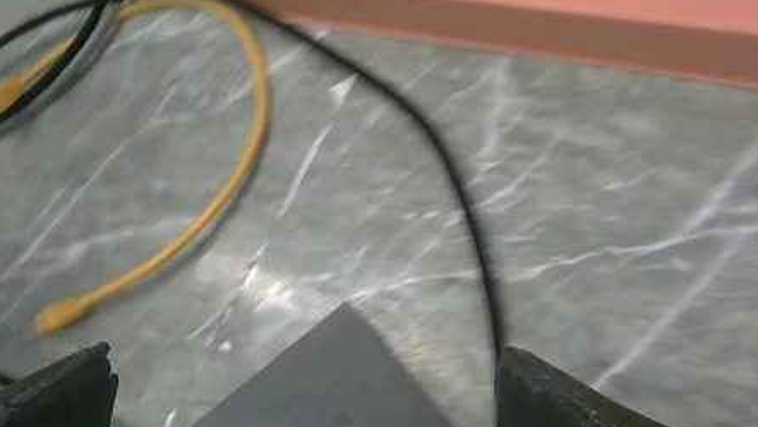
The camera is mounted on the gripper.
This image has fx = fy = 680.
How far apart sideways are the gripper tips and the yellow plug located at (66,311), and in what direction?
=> 14.5cm left, more or less.
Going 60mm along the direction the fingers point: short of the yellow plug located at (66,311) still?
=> yes
